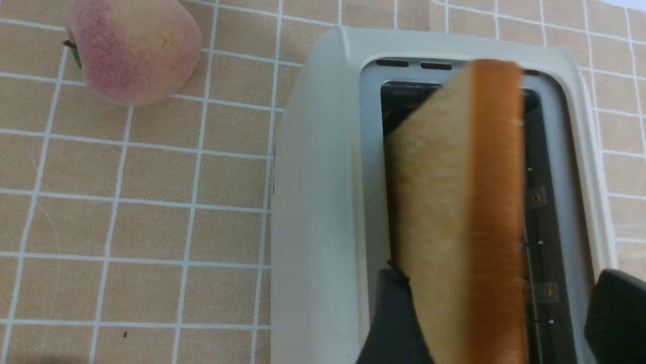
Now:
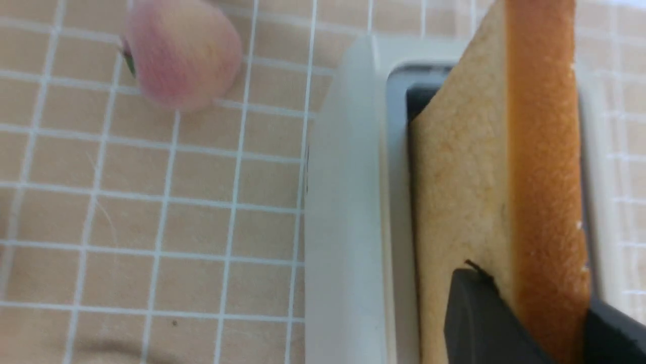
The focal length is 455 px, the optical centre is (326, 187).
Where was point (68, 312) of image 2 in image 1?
[4, 327]
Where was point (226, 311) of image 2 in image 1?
[184, 320]
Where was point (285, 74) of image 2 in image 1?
[249, 66]
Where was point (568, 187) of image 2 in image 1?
moved
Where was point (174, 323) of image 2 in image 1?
[125, 335]
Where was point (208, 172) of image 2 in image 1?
[164, 170]
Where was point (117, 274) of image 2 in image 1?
[61, 283]
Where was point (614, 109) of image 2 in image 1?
[594, 105]
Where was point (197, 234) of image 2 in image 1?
[151, 237]
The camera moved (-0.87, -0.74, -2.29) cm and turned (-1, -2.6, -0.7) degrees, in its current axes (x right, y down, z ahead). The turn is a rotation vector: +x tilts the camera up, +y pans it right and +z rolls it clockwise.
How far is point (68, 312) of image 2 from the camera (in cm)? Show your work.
In image 1: (4, 327)
Lens distortion: small
Without the rotation = (4, 327) rotated by (1, 2.6, 0.7) degrees = (34, 311)
Parallax in x = 34 - 68 = -34 px
Pixels from centre = 34 - 326 = -292 px
Depth = (focal length * move right - pixels from centre * move ahead) / parallax = (455 * (-0.87) - (-292) * (-2.29)) / (-34) = (-395.85 - 668.68) / (-34) = -1064.53 / (-34) = 31.3 cm
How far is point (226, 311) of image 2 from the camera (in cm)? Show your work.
In image 1: (184, 320)
Lens distortion: small
Without the rotation = (184, 320) rotated by (1, 2.6, 0.7) degrees = (205, 308)
Parallax in x = 205 - 226 = -21 px
Pixels from centre = 205 - 326 = -121 px
Depth = (focal length * move right - pixels from centre * move ahead) / parallax = (455 * (-0.87) - (-121) * (-2.29)) / (-21) = (-395.85 - 277.09) / (-21) = -672.94 / (-21) = 32.0 cm
